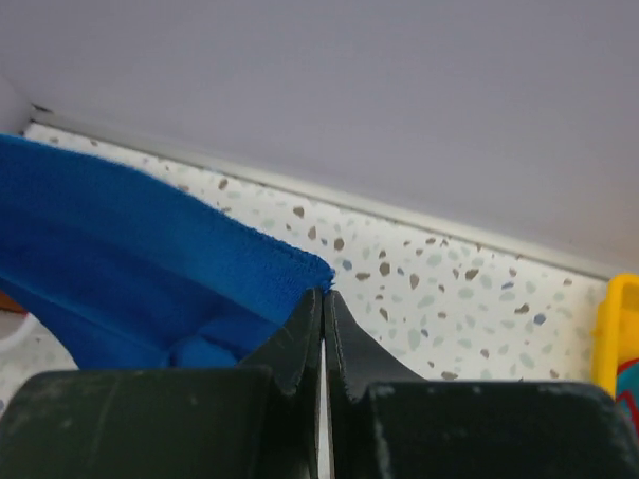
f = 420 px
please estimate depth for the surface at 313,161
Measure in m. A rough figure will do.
0.59 m.
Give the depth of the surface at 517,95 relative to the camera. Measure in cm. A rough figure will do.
38 cm.
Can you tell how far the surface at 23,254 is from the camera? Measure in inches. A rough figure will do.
9 in.
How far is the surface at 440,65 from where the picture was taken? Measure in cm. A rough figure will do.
38 cm.
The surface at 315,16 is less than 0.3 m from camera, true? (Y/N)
N.
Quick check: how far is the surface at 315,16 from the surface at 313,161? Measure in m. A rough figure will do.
0.23 m.
